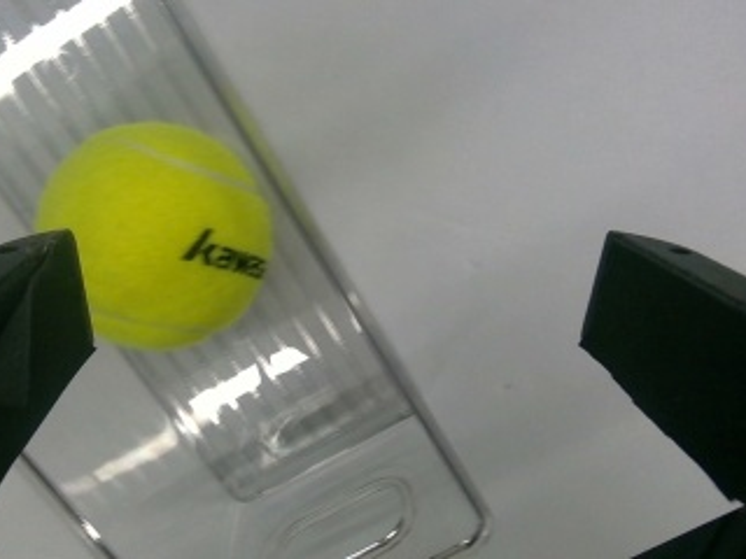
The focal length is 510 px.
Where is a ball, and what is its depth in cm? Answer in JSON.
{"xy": [152, 236], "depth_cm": 12.5}
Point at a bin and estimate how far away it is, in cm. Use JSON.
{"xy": [334, 385], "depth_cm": 20.8}
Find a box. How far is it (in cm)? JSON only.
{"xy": [334, 464], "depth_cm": 21.7}
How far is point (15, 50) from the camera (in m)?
0.172
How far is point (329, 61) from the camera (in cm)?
17.6
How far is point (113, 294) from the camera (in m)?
0.129
